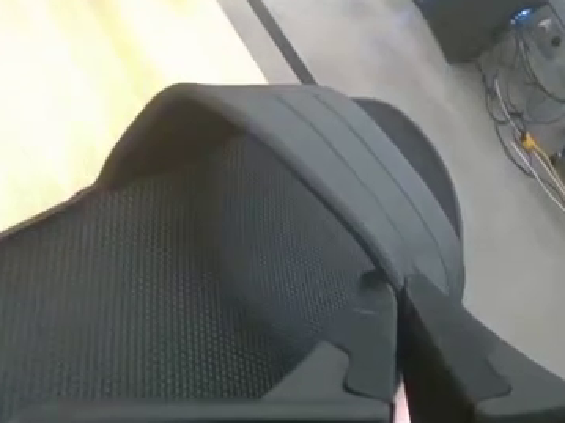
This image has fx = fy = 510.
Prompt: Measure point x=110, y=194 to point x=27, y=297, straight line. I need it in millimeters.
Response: 35 millimeters

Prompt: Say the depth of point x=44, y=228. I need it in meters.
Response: 0.132 meters

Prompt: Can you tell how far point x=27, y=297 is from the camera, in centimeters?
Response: 11.9 centimeters

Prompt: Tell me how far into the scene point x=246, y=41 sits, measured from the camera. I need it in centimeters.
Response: 179.8 centimeters

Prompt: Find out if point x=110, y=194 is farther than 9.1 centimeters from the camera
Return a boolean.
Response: True

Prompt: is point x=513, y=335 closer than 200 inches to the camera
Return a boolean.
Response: True

